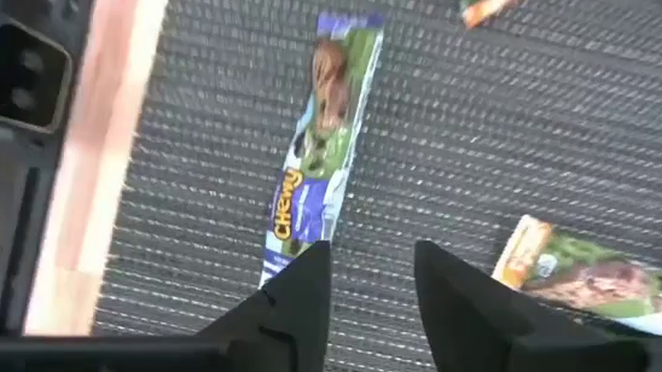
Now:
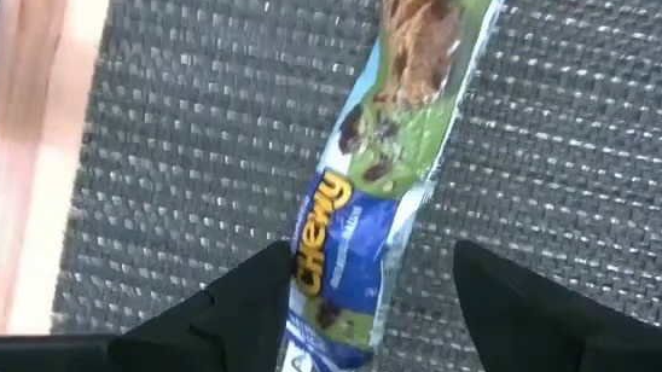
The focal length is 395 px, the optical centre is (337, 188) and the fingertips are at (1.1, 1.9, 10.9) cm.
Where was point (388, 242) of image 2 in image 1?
[324, 203]
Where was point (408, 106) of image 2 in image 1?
[328, 130]
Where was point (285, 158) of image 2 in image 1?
[261, 154]
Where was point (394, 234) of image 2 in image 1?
[327, 199]
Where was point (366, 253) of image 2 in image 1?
[313, 211]
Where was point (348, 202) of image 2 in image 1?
[301, 183]
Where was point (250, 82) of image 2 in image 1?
[240, 108]
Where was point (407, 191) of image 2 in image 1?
[333, 174]
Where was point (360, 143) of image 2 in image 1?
[305, 151]
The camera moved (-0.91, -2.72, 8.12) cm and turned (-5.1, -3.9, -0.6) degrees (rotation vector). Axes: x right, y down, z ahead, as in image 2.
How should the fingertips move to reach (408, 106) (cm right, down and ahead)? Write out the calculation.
In image 1: (328, 130)
Lens distortion: small
Without the rotation = (328, 130) rotated by (5.1, 3.9, 0.6) degrees = (356, 93)
Parallax in x = 356 - 408 = -52 px
Pixels from centre = 356 - 337 = 19 px
Depth = (focal length * move right - pixels from centre * move ahead) / parallax = (395 * (-0.91) - 19 * 8.12) / (-52) = (-359.45 - 154.28) / (-52) = -513.73 / (-52) = 9.9 cm
Right of the camera = (x - centre x) * depth / focal length = (408 - 337) * 9.9 / 395 = 1.8 cm
Down from the camera = (y - centre y) * depth / focal length = (106 - 188) * 9.9 / 395 = -2.1 cm
From the fingertips = (right, down, depth) - fingertips = (1.8, -2.1, 9.9) - (1.1, 1.9, 10.9) = (0.7, -4.0, -1.0) cm
If I closed now, would that point be between the fingertips? no
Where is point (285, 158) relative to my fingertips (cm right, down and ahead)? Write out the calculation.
In image 1: (261, 154)
Lens distortion: small
Without the rotation = (261, 154) rotated by (5.1, 3.9, 0.6) degrees = (288, 118)
Parallax in y = 118 - 158 = -40 px
Pixels from centre = 118 - 188 = -70 px
Depth = (focal length * move down - pixels from centre * move ahead) / parallax = (395 * (-2.72) - (-70) * 8.12) / (-40) = (-1074.4 - (-568.4)) / (-40) = -506 / (-40) = 12.7 cm
Right of the camera = (x - centre x) * depth / focal length = (285 - 337) * 12.7 / 395 = -1.7 cm
Down from the camera = (y - centre y) * depth / focal length = (158 - 188) * 12.7 / 395 = -1.0 cm
From the fingertips = (right, down, depth) - fingertips = (-1.7, -1.0, 12.7) - (1.1, 1.9, 10.9) = (-2.8, -2.9, 1.8) cm
If I closed now, would that point be between the fingertips? no
